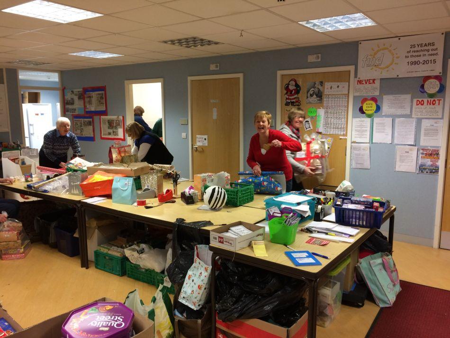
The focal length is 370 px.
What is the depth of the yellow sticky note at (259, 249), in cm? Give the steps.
Edges: (252, 241), (267, 255)
Actual span ≈ 12.7 cm
Span in pixels = √((267 − 252)² + (255 − 241)²) = 21 px
Depth = focal length × actual span / span in pixels = 370 × 12.7 / 21 = 223.8 cm
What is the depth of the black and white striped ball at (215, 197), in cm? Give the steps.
Edges: (215, 185), (215, 210)
Actual span ≈ 19.7 cm
Span in pixels = 210 − 185 = 25 px
Depth = focal length × actual span / span in pixels = 370 × 19.7 / 25 = 291.6 cm
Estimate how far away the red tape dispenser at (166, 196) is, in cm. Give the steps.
Edges: (157, 196), (173, 196)
Actual span ≈ 14.2 cm
Span in pixels = 173 − 157 = 16 px
Depth = focal length × actual span / span in pixels = 370 × 14.2 / 16 = 328.4 cm
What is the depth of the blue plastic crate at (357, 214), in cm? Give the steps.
Edges: (333, 206), (385, 211)
Actual span ≈ 36.3 cm
Span in pixels = √((385 − 333)² + (211 − 206)²) = 52 px
Depth = focal length × actual span / span in pixels = 370 × 36.3 / 52 = 258.3 cm
